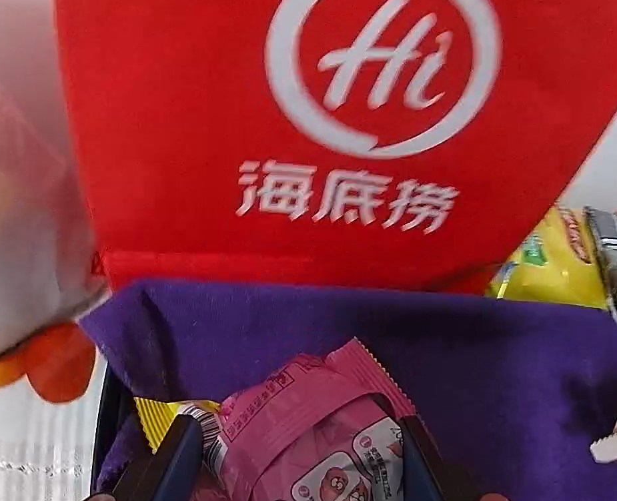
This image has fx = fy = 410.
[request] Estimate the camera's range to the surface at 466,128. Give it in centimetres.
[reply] It's 15.3 cm away.
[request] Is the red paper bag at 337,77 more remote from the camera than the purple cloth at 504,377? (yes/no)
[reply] No
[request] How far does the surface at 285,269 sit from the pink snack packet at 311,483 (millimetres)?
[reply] Looks like 124 mm.
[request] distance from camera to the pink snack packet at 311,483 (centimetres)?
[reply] About 8.7 cm from the camera.
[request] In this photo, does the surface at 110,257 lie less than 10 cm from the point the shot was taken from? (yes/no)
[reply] No
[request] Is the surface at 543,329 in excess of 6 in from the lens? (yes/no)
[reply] Yes
